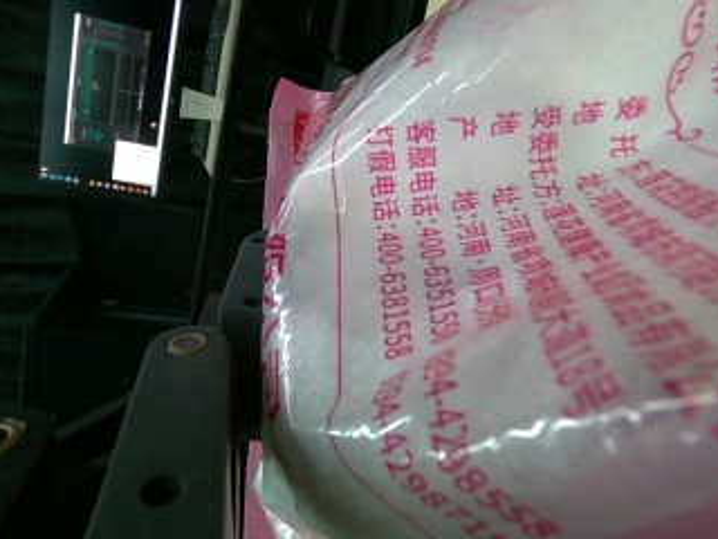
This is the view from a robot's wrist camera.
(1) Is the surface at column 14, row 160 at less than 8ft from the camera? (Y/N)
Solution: Y
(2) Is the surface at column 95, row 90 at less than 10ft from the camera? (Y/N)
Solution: Y
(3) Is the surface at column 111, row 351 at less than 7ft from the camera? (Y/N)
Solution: Y
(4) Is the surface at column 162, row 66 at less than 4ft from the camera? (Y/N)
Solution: N
